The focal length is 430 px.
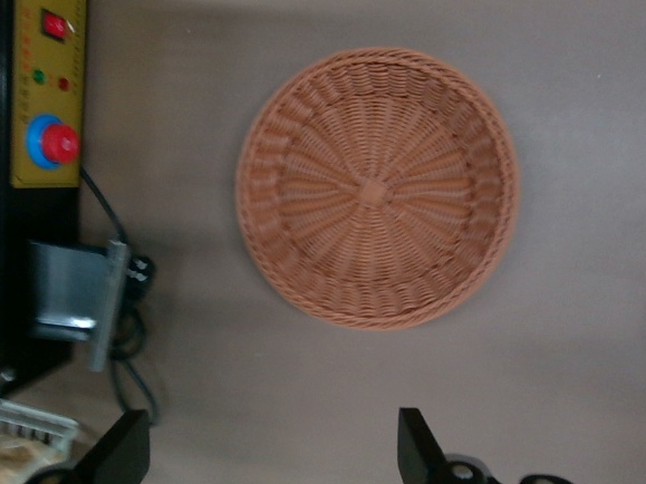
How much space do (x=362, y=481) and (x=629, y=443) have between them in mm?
324

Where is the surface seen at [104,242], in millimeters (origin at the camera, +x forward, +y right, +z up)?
(549, -275, -1)

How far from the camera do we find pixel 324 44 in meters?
0.488

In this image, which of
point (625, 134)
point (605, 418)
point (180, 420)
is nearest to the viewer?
point (625, 134)

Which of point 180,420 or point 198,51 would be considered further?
point 180,420

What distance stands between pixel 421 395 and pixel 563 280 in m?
0.216

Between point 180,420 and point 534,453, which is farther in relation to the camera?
point 180,420

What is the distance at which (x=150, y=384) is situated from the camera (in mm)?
568

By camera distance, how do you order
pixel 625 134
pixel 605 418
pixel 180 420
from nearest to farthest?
1. pixel 625 134
2. pixel 605 418
3. pixel 180 420

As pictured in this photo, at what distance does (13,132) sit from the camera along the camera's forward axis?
423 mm

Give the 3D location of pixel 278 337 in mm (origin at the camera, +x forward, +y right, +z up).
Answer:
(539, -55, -118)

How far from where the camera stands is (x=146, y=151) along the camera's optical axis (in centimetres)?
52.9

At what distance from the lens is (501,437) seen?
1.710ft

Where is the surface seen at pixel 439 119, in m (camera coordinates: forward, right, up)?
(0.470, 0.127, 0.134)

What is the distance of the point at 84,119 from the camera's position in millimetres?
533

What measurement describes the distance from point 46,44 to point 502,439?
67.7cm

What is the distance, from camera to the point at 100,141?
1.751ft

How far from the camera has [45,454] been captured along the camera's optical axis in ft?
1.825

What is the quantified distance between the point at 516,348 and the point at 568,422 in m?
0.111

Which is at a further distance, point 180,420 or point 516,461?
point 180,420

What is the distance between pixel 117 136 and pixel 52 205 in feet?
0.360

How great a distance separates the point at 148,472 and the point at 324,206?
0.431 m

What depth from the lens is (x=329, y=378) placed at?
538mm
